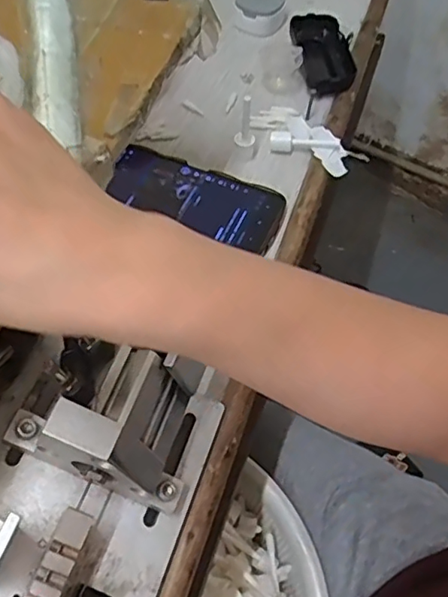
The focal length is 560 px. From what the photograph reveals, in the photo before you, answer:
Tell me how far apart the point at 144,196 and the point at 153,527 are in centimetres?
28.4

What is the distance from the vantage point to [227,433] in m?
0.38

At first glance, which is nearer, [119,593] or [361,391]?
[361,391]

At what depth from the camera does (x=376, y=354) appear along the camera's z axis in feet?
0.80

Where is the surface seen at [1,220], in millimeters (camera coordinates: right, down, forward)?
(-74, -26, 187)

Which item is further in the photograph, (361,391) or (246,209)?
(246,209)

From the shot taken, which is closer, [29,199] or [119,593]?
[29,199]

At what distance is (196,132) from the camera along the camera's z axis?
1.857 feet

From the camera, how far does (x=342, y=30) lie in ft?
2.15

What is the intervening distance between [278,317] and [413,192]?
4.890 feet

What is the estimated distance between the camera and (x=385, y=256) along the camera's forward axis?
4.825 ft

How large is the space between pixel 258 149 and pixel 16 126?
0.37m

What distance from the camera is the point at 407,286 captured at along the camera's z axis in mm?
1480

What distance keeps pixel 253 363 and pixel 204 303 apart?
38 mm

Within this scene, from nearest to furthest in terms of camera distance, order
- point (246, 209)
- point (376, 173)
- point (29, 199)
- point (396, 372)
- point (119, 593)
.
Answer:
point (29, 199) → point (396, 372) → point (119, 593) → point (246, 209) → point (376, 173)

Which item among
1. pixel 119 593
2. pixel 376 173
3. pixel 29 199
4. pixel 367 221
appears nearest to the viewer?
pixel 29 199

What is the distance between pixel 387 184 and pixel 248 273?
4.938 ft

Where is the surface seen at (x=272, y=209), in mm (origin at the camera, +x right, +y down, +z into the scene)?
(43, -78, 500)

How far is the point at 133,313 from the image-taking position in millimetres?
204

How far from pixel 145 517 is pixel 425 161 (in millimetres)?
1435

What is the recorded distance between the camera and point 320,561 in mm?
504

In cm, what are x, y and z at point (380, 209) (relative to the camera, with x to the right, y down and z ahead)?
(40.9, -23.2, 149.0)

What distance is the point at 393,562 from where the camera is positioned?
467mm
